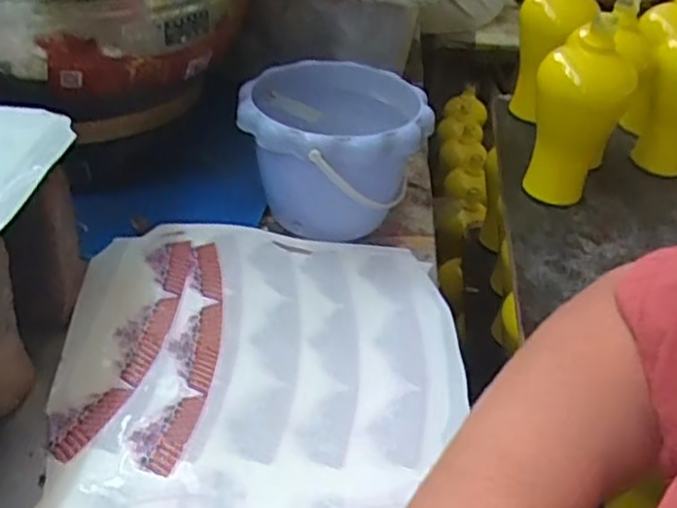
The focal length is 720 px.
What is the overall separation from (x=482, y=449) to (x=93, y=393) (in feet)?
0.86

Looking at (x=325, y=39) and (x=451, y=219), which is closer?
(x=325, y=39)

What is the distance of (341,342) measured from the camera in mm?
522

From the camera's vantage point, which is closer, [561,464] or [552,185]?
[561,464]

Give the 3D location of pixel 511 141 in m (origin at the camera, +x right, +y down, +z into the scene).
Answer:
(0.258, -0.168, 1.071)

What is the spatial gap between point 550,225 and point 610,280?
1.495 ft

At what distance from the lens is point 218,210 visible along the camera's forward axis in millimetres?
670

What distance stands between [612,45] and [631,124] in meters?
0.16

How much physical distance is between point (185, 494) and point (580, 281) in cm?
48.8

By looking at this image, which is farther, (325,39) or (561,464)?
(325,39)

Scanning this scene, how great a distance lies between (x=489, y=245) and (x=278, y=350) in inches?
31.40

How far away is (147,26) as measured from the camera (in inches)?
20.32

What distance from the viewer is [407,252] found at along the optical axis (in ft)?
2.04

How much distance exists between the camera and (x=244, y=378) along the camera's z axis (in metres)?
0.48

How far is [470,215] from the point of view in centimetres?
144.1

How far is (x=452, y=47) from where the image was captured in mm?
2665

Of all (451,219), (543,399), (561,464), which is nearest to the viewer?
(561,464)

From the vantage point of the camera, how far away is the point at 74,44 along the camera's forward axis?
1.618 ft

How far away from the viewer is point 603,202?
2.867ft

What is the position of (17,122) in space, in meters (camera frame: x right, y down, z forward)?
(-0.208, -0.086, 0.466)

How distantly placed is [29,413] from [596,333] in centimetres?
33.9

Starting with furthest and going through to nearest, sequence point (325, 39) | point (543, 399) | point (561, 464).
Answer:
point (325, 39) → point (543, 399) → point (561, 464)

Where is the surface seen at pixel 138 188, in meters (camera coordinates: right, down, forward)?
(-0.179, -0.059, 0.641)
